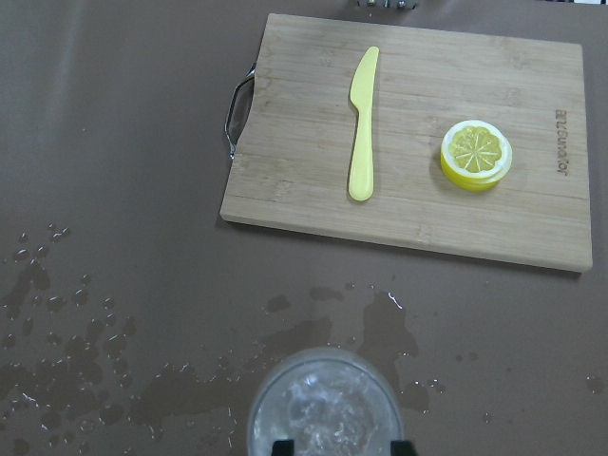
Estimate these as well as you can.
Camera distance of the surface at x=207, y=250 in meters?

About 0.411 metres

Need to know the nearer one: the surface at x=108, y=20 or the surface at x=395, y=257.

The surface at x=395, y=257

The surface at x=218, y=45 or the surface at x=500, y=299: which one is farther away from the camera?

The surface at x=218, y=45

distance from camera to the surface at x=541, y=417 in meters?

About 0.351 metres

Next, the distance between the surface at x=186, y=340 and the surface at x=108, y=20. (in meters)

About 0.382 metres

